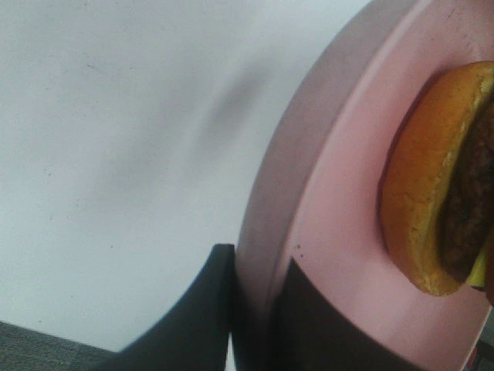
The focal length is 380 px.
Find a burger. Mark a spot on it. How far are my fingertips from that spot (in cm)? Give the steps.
Where the fingertips would meet: pixel (248, 270), depth: about 12.0 cm
Burger: pixel (440, 182), depth: about 13.0 cm
Ahead = object depth - fingertip depth = 13.0 - 12.0 = 1.0 cm
Right of the fingertips: about 6.4 cm
Down from the fingertips: about -2.7 cm
Distance = sqrt(ahead^2 + right^2 + down^2) = sqrt(1.0^2 + 6.4^2 + (-2.7)^2) = 7.0 cm
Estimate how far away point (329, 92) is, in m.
0.082
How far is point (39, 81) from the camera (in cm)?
20.1
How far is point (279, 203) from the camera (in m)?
0.082
